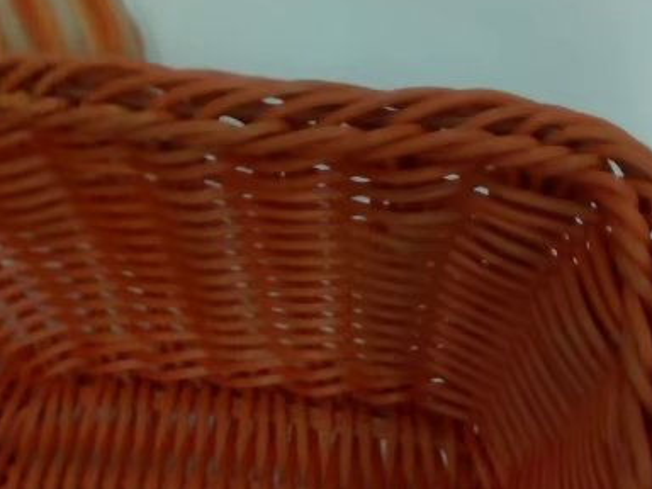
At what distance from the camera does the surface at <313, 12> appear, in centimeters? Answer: About 37.7 centimeters.
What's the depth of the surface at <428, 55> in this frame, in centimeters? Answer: Approximately 37.8 centimeters.
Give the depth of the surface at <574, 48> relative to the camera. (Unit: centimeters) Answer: Close to 39.5 centimeters.
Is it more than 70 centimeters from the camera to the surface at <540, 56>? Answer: no
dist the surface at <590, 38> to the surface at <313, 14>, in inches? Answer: roughly 4.2 inches
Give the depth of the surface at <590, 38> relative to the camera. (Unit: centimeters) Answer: Estimated at 39.9 centimeters.
